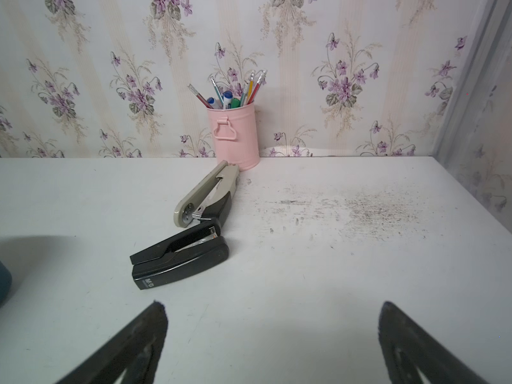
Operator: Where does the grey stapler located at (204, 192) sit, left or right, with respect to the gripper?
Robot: Should be left.
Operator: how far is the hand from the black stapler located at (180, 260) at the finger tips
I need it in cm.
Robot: That's about 16.6cm.
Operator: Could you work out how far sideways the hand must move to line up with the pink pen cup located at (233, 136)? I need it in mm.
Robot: 61mm to the left, more or less.
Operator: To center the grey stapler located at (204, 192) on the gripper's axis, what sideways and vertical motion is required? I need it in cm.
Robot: Go 9.3cm to the left and 6.1cm down.
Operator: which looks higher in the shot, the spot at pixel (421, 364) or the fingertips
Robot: The fingertips are higher in the shot.
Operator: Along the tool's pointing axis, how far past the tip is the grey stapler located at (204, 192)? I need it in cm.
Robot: 23.1cm or so.
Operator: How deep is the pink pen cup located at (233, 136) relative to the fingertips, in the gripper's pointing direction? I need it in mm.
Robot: Roughly 347mm.
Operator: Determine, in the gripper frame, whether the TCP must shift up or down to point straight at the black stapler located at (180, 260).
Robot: Shift down.
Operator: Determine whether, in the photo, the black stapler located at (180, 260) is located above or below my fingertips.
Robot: The black stapler located at (180, 260) appears above the fingertips in the photo.
